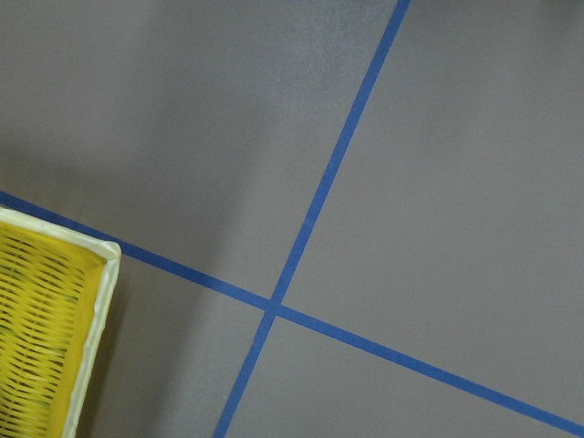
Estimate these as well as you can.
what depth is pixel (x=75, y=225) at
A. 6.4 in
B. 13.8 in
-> B
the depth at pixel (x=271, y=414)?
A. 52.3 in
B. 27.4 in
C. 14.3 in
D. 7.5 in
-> C
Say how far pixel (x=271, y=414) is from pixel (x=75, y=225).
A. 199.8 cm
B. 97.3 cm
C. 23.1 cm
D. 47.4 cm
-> C
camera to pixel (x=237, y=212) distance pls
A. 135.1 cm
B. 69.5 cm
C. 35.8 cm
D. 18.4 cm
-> C
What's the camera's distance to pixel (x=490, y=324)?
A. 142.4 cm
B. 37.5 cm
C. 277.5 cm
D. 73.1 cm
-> B
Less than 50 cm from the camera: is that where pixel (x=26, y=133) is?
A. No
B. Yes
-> B
